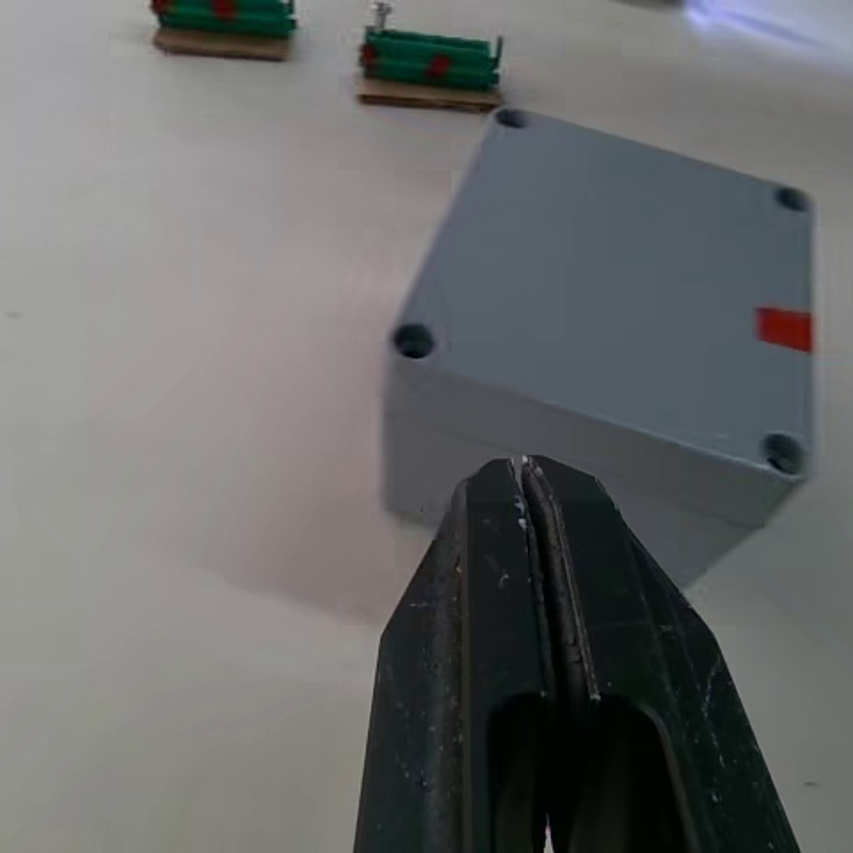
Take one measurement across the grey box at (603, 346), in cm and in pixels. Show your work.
True size ≈ 7.1 cm
Edges: (407, 300), (810, 396)
Size in pixels = √((810 − 407)² + (396 − 300)²) = 414 px
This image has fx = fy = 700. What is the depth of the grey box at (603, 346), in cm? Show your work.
Distance from the camera = focal length × true size / size in pixels = 700 × 7.1 / 414 = 12.0 cm
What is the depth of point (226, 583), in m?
0.144
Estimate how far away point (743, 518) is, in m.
0.122
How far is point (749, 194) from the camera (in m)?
0.151
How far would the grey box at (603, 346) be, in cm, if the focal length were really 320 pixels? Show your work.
Distance from the camera = focal length × true size / size in pixels = 320 × 7.1 / 414 = 5.5 cm
